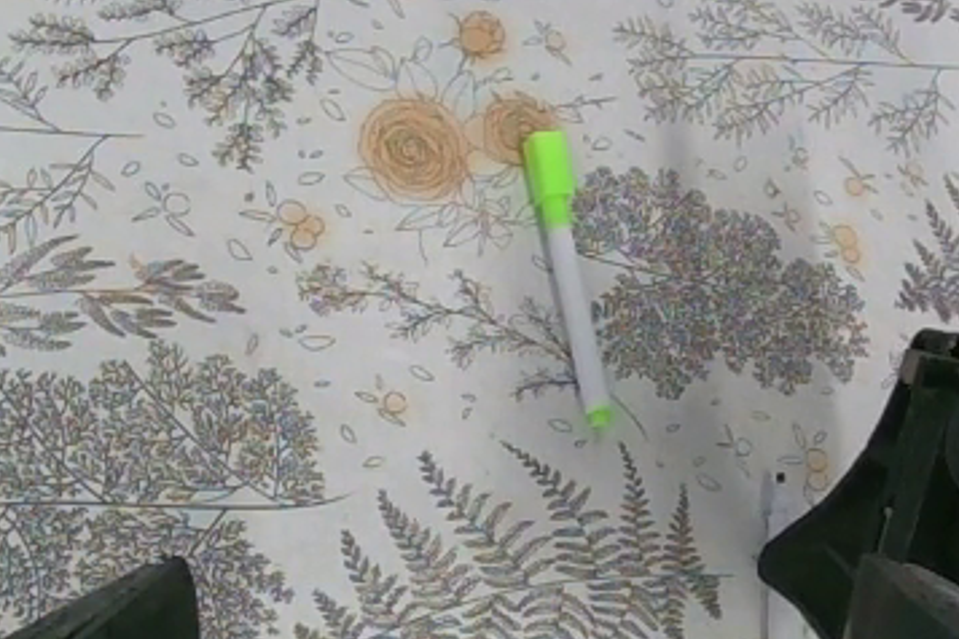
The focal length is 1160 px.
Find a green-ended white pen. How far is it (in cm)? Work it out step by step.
Pixel: (546, 157)
Edges: (540, 133), (606, 427)
Size in pixels = √((606 - 540)² + (427 - 133)²) = 301 px
Real size ≈ 10.7 cm
Depth = focal length × real size / size in pixels = 1160 × 10.7 / 301 = 41.2 cm
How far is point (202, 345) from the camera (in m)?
0.364
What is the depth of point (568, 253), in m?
0.411
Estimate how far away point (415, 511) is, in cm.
37.7
